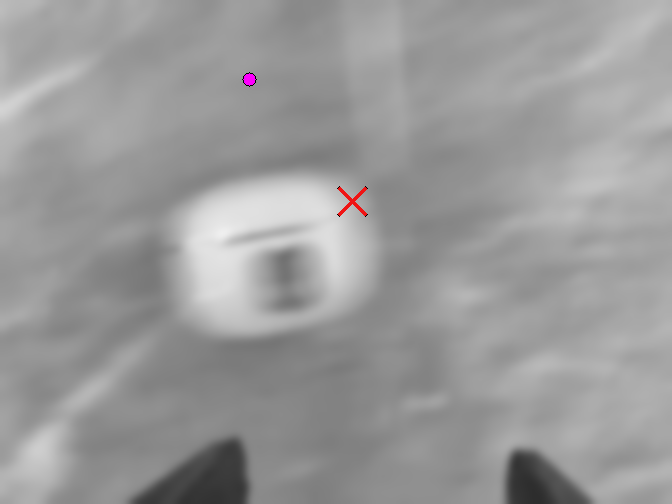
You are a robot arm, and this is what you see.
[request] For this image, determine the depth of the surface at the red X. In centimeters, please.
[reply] 26.9
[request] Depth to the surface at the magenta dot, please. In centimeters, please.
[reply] 25.5
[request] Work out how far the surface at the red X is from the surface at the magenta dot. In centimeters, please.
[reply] 4.7
